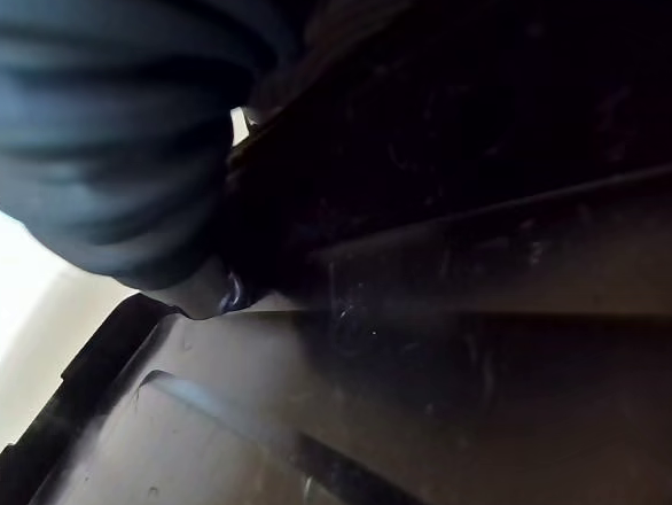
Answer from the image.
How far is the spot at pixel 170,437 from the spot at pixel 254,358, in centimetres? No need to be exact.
The spot at pixel 254,358 lies at a distance from the spot at pixel 170,437 of about 4 cm.

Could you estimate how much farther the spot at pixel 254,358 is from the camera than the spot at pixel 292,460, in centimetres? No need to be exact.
The spot at pixel 254,358 sits deeper in the scene than the spot at pixel 292,460, by 3 cm.

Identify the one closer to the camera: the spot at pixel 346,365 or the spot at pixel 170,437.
Weighing the spot at pixel 346,365 against the spot at pixel 170,437 for camera distance, the nearer is the spot at pixel 346,365.

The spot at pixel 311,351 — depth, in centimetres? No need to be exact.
Relative to the camera, the spot at pixel 311,351 sits at a depth of 8 cm.

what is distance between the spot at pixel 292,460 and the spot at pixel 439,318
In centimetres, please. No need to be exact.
The vector from the spot at pixel 292,460 to the spot at pixel 439,318 has a length of 4 cm.

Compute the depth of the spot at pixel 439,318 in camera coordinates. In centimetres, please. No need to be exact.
The spot at pixel 439,318 is at a depth of 6 cm.

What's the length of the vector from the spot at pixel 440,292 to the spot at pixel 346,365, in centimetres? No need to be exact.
The spot at pixel 440,292 and the spot at pixel 346,365 sit about 2 cm from each other.

